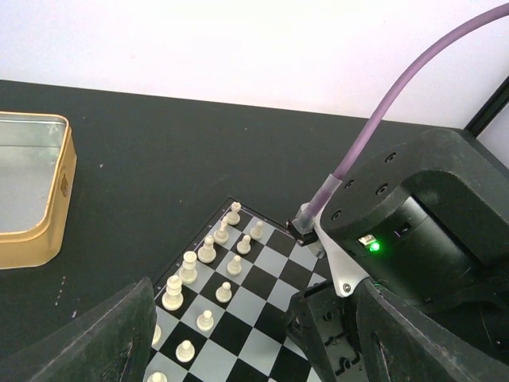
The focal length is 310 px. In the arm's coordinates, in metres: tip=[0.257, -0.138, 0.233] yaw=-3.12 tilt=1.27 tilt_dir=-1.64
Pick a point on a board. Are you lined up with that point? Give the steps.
Board: at (266, 280)
Spot straight below the gripper: below the image
Gap right in the image ≈ 0.064 m
Gap up in the image ≈ 0.134 m
Image right, in the arm's axes = (cos(yaw), sin(yaw)) = (cos(-3.12), sin(-3.12)) = (-1.000, -0.022)
Image up, in the arm's axes = (-sin(yaw), cos(yaw)) = (0.022, -1.000)
Move = gap right · image right + gap up · image up = 0.064 · (-1.000, -0.022) + 0.134 · (0.022, -1.000) = (-0.061, -0.135) m
New position = tip + move = (0.257, -0.138) + (-0.061, -0.135) = (0.196, -0.273) m
Length of the move = √((-0.061)² + (-0.135)²) = 0.148 m
Lined up (within 0.02 m)? 0.148 ≥ 0.02, so no
